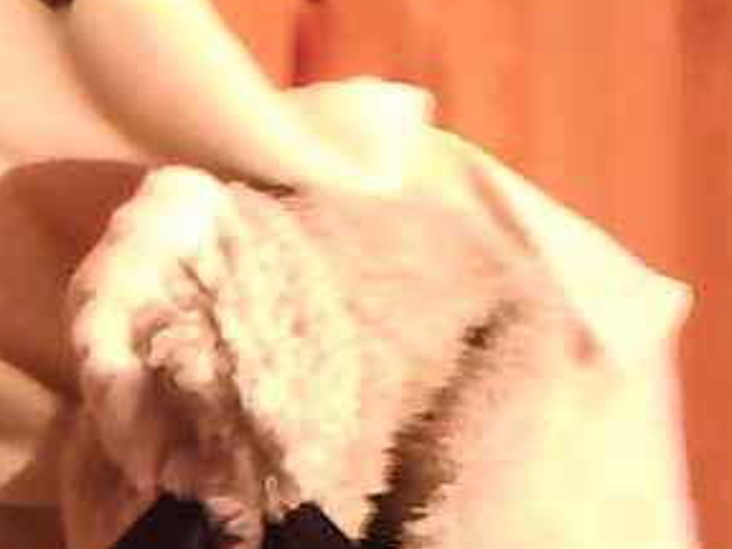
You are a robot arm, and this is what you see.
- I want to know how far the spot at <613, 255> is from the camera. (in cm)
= 39.2
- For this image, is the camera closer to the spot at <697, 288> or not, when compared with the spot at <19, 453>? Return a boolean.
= false
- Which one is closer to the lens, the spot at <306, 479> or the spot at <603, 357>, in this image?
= spot at <306, 479>
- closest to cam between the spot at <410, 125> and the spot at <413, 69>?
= spot at <410, 125>
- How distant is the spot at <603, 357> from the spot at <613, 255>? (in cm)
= 3.4
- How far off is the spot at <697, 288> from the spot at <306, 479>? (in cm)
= 35.8
